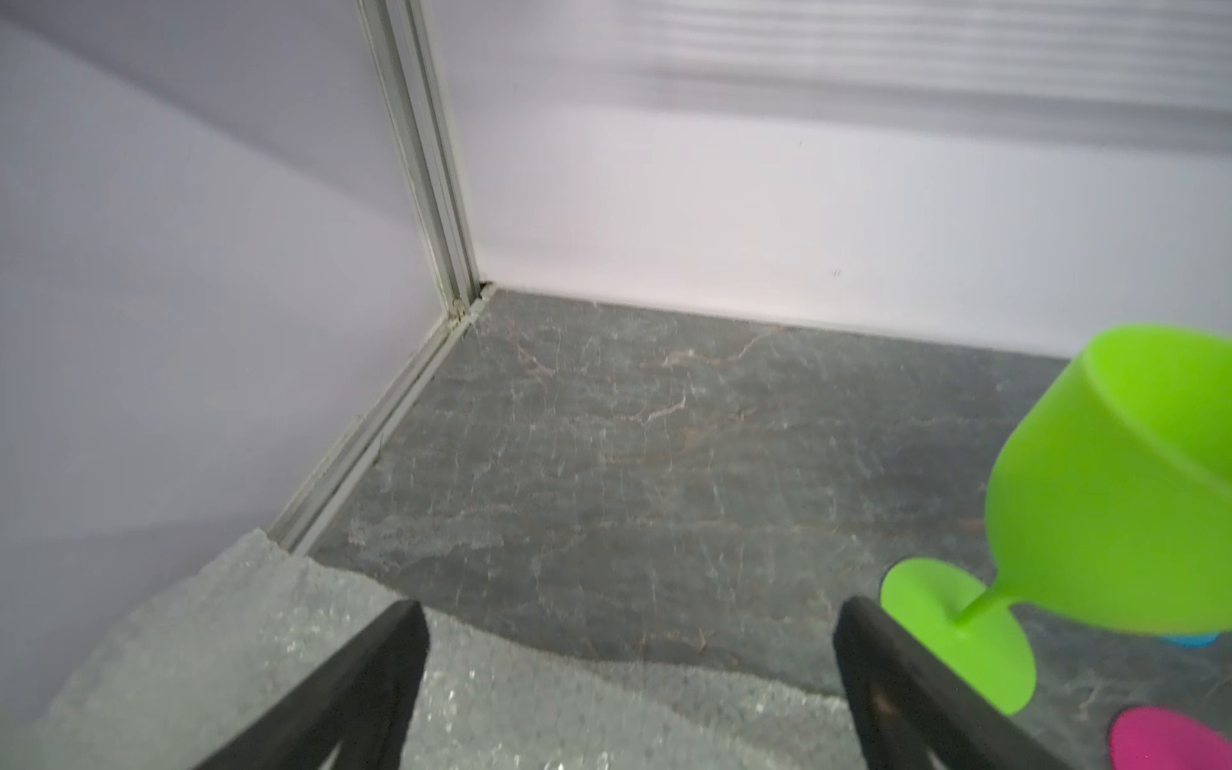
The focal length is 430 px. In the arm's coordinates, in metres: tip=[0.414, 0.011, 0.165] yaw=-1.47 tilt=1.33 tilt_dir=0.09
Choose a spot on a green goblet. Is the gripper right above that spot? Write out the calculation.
Green goblet: at (1107, 494)
Going straight down, the gripper lands at: (611, 760)
Gap right in the picture ≈ 0.149 m
Gap up in the picture ≈ 0.037 m
Picture right, in the arm's axes = (cos(yaw), sin(yaw)) = (cos(-1.47), sin(-1.47)) = (0.101, -0.995)
Picture up, in the arm's axes = (-sin(yaw), cos(yaw)) = (0.995, 0.101)
Move = gap right × picture right + gap up × picture up = 0.149 × (0.101, -0.995) + 0.037 × (0.995, 0.101) = (0.052, -0.145) m
New position = tip + move = (0.414, 0.011) + (0.052, -0.145) = (0.466, -0.134) m
Length of the move = √(0.052² + (-0.145)²) = 0.154 m
Lined up (within 0.02 m)? 0.154 ≥ 0.02, so no
